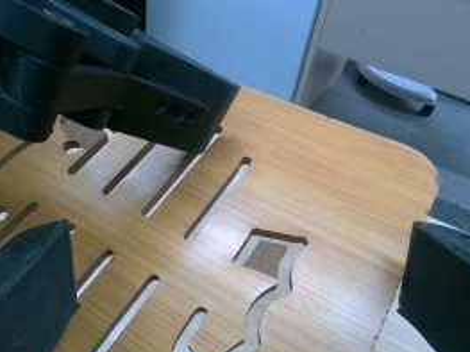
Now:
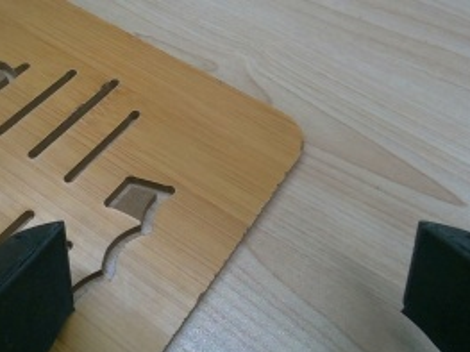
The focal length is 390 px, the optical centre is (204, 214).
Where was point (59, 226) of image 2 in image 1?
on the gripper
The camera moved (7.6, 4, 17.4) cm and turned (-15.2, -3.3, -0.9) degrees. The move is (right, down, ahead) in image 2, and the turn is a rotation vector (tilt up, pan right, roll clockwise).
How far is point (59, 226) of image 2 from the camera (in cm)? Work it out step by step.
Match in image 1: it moves with the camera, so can't triangulate
Depth ≈ 7.8 cm
